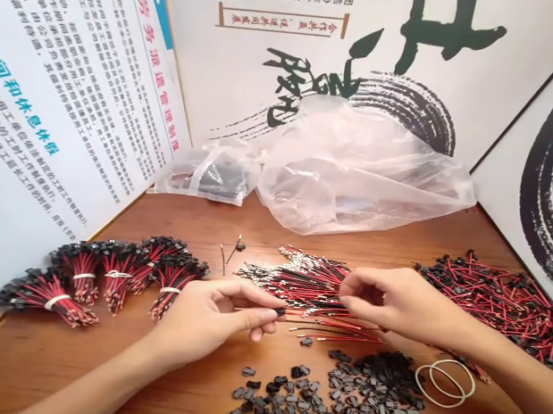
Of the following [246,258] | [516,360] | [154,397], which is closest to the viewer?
[516,360]

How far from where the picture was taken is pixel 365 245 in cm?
43.4

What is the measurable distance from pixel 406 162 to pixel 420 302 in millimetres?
378

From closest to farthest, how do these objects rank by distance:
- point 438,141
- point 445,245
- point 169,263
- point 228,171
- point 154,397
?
point 154,397 < point 169,263 < point 445,245 < point 228,171 < point 438,141

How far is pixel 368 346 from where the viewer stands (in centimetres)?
27.4

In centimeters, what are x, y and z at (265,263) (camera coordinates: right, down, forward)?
(-1.5, 10.3, 37.9)

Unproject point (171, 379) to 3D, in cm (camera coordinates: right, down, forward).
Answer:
(-10.2, 22.0, 24.1)

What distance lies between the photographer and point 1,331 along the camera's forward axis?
27.4 cm

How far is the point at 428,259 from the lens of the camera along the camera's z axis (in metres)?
0.41

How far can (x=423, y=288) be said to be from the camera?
0.22 metres

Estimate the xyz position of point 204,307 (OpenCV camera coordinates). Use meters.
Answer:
(-0.057, 0.106, 0.214)

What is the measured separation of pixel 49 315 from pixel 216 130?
1.736 ft

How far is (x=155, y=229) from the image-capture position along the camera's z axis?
17.12 inches

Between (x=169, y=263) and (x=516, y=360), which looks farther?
(x=169, y=263)

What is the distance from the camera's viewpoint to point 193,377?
9.46 inches

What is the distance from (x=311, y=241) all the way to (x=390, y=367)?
0.783 feet

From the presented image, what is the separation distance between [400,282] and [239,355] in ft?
0.61

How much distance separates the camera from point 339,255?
408mm

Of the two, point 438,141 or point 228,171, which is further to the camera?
point 438,141

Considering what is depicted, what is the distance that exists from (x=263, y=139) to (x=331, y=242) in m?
0.35

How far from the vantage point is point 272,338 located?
279 mm

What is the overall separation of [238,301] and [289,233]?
20.9cm
